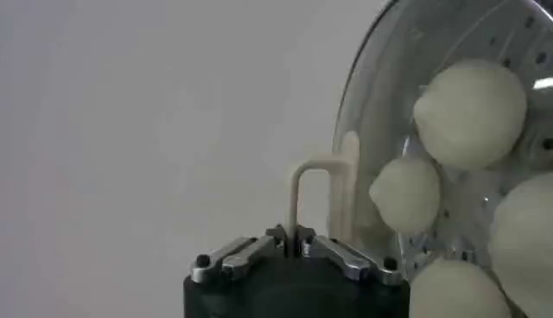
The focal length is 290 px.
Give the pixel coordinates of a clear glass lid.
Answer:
(380, 95)

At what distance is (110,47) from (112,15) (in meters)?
0.05

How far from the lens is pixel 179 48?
481mm

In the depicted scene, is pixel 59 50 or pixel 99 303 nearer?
pixel 59 50

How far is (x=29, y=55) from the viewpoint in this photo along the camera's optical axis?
46.3 centimetres

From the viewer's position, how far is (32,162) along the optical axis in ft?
1.60

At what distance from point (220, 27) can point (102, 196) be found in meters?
0.36

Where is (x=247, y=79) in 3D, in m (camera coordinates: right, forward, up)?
(-0.052, 0.492, 0.144)

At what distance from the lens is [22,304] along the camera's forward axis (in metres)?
0.51

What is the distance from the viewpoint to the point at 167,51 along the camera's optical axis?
0.48m

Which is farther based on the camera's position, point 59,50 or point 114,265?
point 114,265

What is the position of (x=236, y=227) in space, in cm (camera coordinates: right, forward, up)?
(-7.5, 52.0, -11.8)

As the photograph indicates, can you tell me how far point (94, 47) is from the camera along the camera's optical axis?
1.553ft

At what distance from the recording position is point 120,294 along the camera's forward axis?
1.711 feet

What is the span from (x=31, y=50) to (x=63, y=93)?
0.258 ft

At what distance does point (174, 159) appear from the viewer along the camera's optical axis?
0.51m

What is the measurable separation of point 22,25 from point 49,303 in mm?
479
